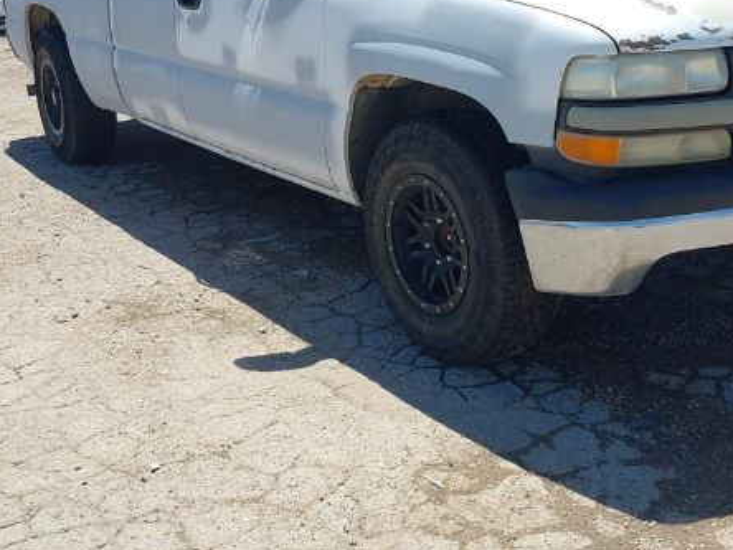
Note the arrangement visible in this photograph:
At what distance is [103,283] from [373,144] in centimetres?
156

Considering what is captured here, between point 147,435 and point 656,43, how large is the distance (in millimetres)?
1968

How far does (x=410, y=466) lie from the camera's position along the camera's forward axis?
134 inches

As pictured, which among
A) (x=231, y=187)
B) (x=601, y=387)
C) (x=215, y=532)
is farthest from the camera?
(x=231, y=187)

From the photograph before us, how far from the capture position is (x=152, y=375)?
4.14 meters

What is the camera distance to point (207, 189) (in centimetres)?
649

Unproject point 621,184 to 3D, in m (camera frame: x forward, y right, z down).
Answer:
(3.29, 0.74, -0.26)

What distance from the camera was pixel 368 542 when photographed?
3.04 metres

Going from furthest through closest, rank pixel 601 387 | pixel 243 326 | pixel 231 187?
pixel 231 187 > pixel 243 326 > pixel 601 387

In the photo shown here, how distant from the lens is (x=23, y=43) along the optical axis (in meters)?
7.24

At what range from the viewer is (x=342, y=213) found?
5916 millimetres

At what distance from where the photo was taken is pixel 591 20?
127 inches

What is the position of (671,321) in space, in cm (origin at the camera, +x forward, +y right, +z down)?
(428, 114, 17)

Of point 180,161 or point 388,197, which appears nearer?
point 388,197

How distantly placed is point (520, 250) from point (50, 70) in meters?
4.38

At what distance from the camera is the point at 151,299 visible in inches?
192

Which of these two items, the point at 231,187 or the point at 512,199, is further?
the point at 231,187

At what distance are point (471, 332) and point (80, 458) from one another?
1.28 meters

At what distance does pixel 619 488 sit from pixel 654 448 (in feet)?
0.84

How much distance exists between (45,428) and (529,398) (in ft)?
5.13

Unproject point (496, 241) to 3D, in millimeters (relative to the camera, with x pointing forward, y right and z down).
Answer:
(3567, 405, -104)

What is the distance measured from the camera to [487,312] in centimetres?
369

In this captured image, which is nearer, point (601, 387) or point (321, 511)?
point (321, 511)
